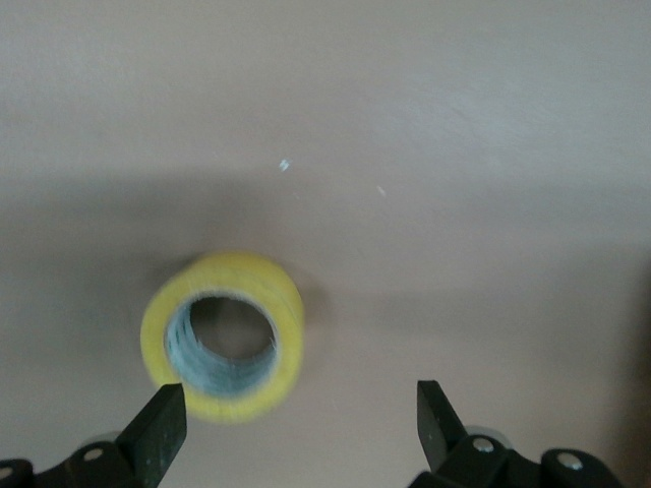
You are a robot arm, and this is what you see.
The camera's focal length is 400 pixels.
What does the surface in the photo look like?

It is a plain, smooth, greyish-beige surface with a slight sheen.

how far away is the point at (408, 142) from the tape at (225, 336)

199 millimeters

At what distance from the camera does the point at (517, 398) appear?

323 millimeters

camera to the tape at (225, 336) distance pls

304 millimeters

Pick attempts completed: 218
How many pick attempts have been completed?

218 pick attempts have been completed.

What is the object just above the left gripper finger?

It is a roll of yellow tape.

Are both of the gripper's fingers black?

Yes, both fingers are black.

